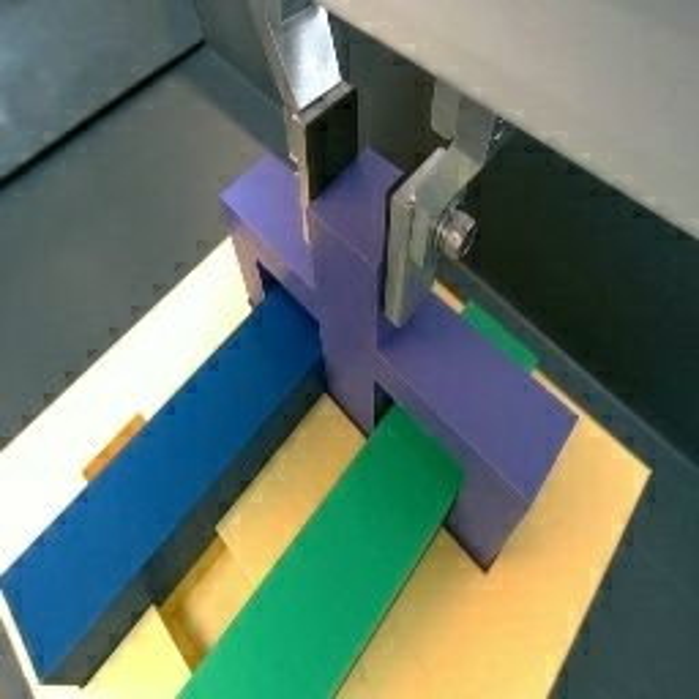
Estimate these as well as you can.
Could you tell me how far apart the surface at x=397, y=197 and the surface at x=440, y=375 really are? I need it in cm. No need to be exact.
6
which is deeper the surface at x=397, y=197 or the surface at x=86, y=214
surface at x=86, y=214
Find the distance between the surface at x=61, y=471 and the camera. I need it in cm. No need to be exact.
20
